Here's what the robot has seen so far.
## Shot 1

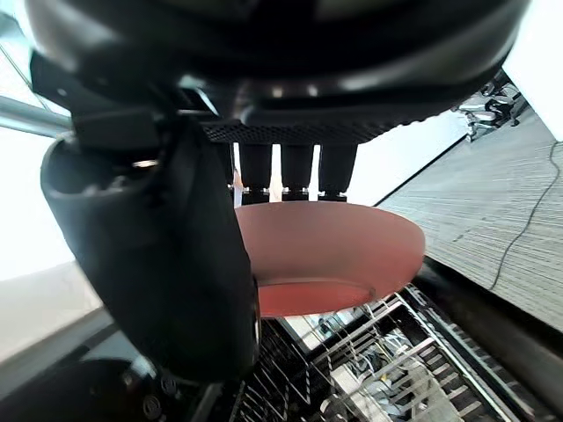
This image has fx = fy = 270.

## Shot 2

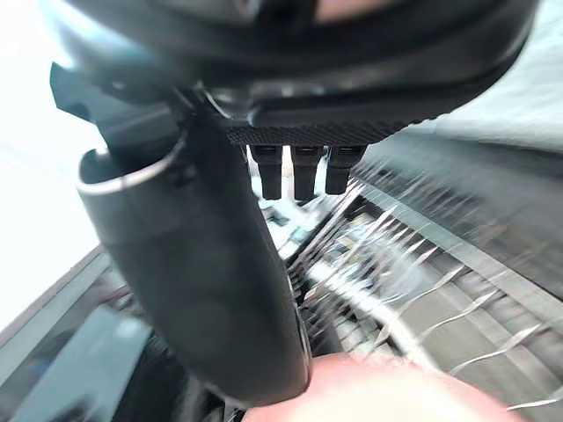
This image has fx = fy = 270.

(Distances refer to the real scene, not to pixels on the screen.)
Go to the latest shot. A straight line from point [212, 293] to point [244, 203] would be 22 millimeters long.
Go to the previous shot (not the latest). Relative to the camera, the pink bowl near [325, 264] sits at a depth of 105 millimeters.
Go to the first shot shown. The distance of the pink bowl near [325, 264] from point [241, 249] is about 46 millimeters.
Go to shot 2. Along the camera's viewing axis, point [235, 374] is 73 millimeters out.
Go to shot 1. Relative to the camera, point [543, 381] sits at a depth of 100 millimeters.
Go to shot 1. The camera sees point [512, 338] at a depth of 112 millimeters.
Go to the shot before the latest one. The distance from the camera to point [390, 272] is 117 millimeters.
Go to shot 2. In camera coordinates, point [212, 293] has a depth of 61 millimeters.
